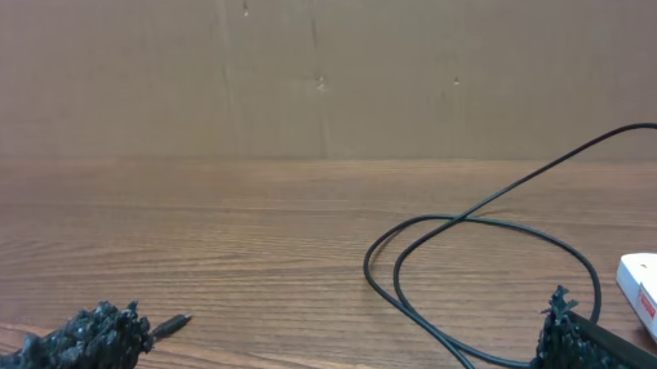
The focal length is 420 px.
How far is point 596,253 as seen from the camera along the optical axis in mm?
392

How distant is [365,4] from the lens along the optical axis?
0.553 m

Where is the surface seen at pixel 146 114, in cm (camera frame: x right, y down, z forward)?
(-30.2, -11.7, 70.1)

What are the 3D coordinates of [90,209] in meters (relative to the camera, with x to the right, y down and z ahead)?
(-0.322, 0.034, 0.575)

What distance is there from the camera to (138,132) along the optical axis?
719mm

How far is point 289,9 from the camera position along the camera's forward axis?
1.896 ft

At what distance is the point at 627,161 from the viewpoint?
55.1cm

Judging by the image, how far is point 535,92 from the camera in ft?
1.801

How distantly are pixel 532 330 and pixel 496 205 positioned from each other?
19.4cm

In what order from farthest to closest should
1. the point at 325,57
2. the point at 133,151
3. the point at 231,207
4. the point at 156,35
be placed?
the point at 133,151, the point at 156,35, the point at 325,57, the point at 231,207

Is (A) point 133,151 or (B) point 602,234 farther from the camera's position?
(A) point 133,151

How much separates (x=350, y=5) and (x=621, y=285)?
0.446 metres

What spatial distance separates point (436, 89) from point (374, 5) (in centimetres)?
14.1

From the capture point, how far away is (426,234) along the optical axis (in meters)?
0.447

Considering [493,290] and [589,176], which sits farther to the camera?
[589,176]

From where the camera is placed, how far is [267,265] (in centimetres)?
42.6

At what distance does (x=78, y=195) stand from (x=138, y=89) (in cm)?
19.1

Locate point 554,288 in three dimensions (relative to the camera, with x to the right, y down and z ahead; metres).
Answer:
(0.195, 0.090, 0.356)

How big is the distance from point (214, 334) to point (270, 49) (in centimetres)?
41.2

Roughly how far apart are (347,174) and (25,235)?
16.50 inches

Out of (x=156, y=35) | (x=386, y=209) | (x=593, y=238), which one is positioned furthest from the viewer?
(x=156, y=35)

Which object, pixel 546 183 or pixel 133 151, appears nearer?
pixel 546 183

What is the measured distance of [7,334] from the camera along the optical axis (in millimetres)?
374
